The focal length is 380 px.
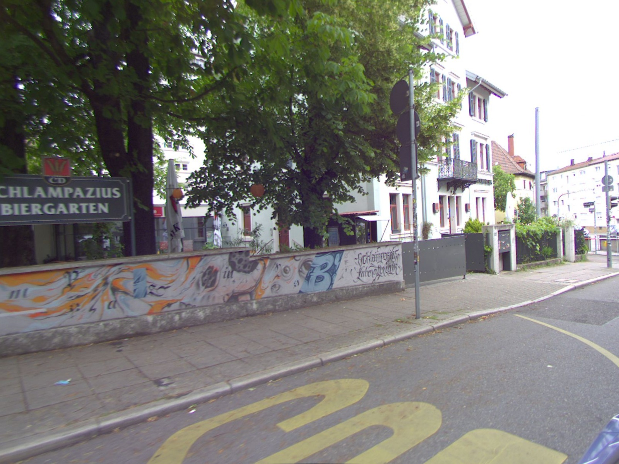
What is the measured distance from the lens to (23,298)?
4907mm

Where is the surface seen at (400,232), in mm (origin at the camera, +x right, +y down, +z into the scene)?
(4119, 35, 17177)

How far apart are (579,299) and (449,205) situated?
1264 centimetres

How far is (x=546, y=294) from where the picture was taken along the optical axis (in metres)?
9.50

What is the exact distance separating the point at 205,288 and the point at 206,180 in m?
4.44

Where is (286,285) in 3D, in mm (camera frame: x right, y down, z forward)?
(-423, 992, 7389)

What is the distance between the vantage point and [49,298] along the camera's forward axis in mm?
5059

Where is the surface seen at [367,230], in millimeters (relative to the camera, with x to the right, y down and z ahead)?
(2404, -60, 15713)

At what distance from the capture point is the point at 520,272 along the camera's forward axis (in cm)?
1286

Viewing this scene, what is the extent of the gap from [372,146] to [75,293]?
20.1ft

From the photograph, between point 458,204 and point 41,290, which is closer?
point 41,290

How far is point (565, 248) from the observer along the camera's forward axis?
16.9m

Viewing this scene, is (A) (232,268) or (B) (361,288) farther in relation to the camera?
(B) (361,288)

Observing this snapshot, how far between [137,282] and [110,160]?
229cm

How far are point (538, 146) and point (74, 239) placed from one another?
1057 inches

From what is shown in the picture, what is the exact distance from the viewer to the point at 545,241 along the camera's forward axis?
624 inches

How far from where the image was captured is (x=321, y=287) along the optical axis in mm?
7921

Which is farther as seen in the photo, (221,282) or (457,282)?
(457,282)

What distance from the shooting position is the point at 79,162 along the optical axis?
9.03 m

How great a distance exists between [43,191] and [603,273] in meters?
15.4

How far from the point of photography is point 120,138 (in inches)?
262

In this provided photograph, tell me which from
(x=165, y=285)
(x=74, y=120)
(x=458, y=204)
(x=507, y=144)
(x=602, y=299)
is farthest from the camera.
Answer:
(x=507, y=144)

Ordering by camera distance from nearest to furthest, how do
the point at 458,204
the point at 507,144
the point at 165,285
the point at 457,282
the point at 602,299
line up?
1. the point at 165,285
2. the point at 602,299
3. the point at 457,282
4. the point at 458,204
5. the point at 507,144
